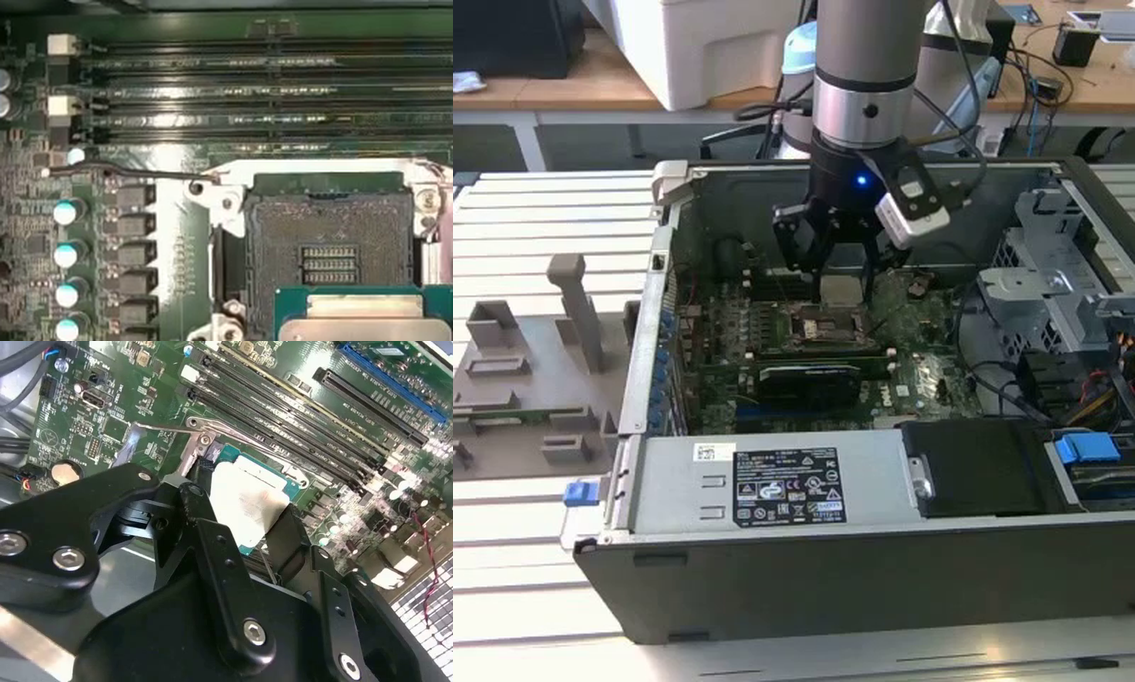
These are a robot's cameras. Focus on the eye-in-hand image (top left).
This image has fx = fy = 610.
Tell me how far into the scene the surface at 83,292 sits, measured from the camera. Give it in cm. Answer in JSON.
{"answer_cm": 23.0}
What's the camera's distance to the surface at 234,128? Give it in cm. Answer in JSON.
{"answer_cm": 21.9}
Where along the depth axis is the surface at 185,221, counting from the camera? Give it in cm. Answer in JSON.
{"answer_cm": 22.5}
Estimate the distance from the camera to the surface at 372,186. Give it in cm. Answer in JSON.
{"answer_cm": 21.1}
